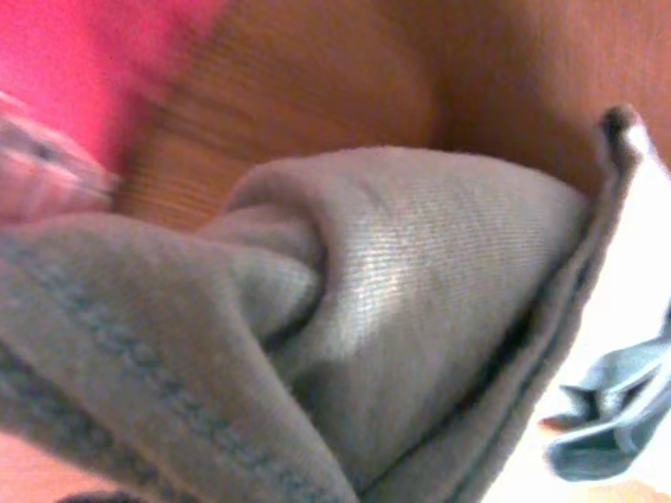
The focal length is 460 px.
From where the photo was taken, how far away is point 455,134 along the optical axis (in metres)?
0.16

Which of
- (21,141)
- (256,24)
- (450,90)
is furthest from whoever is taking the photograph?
(450,90)

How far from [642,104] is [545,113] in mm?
47

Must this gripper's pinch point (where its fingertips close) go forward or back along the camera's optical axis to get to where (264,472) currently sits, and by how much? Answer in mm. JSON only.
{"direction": "back", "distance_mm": 38}

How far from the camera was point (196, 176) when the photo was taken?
0.467 feet

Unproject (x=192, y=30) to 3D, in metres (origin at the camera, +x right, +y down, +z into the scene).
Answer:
(-0.038, -0.059, 0.122)

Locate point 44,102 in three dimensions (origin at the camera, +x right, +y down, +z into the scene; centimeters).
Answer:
(-6.6, -3.4, 10.3)

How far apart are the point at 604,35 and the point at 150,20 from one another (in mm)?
153

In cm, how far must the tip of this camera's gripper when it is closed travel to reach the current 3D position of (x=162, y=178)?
9.0

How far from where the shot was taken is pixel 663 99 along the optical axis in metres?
0.18

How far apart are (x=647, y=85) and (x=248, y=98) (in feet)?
0.51

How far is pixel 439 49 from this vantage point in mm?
146

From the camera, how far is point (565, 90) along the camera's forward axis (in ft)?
0.55

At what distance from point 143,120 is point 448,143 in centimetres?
10.1

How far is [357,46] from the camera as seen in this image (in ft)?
0.46

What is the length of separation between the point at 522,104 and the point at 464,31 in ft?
0.12

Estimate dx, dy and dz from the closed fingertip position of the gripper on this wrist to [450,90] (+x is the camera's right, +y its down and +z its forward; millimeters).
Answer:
(39, -89, 59)

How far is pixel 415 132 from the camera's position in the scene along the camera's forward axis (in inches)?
6.17

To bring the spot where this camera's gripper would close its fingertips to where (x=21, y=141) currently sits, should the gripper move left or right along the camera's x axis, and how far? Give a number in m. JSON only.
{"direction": "left", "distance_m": 0.073}

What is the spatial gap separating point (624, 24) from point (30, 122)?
19.2cm

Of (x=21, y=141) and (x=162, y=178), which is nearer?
(x=21, y=141)

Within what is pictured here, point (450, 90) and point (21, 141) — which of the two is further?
point (450, 90)

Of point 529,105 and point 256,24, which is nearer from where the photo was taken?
point 256,24

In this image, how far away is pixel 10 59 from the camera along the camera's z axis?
0.09m

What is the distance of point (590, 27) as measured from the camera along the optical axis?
15.9 centimetres

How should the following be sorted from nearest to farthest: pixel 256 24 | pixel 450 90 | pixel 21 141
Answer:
pixel 21 141
pixel 256 24
pixel 450 90

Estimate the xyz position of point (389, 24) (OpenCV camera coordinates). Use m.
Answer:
(0.017, -0.070, 0.139)
